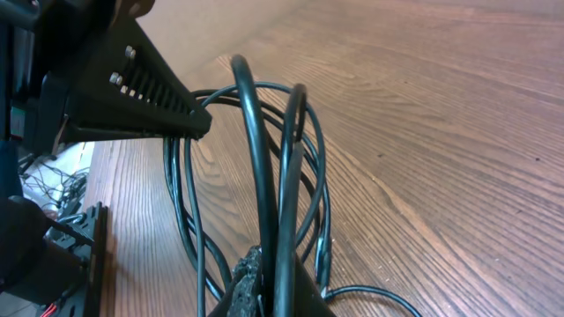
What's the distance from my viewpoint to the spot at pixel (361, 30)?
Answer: Roughly 61.5 centimeters.
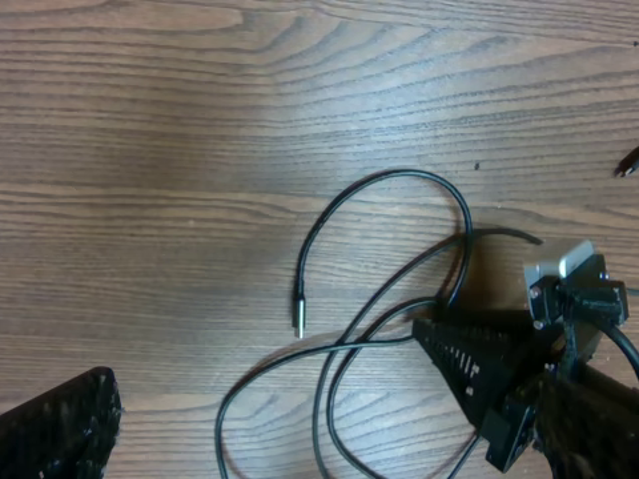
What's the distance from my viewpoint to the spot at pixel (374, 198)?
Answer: Roughly 32.3 centimeters.
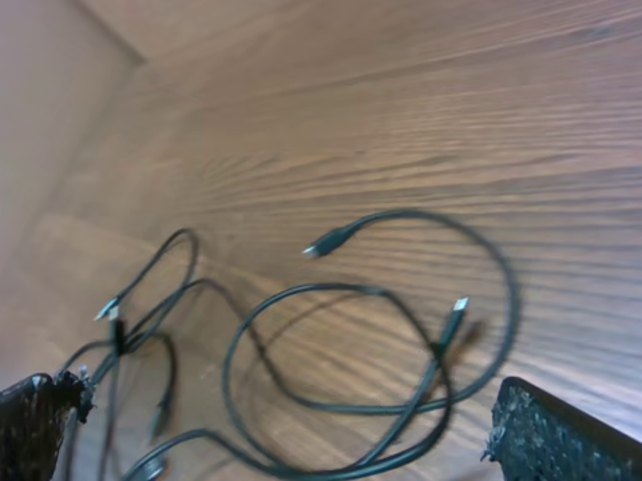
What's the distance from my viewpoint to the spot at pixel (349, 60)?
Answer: Roughly 43.5 centimeters.
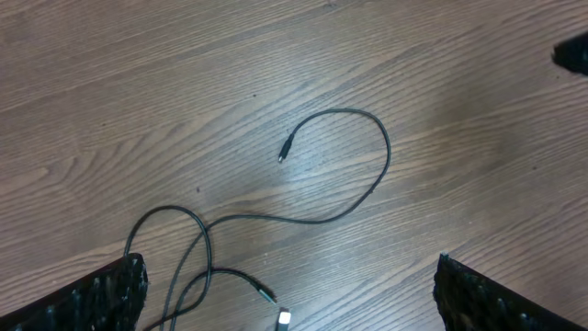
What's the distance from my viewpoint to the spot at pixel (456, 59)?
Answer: Roughly 42.8 centimeters.
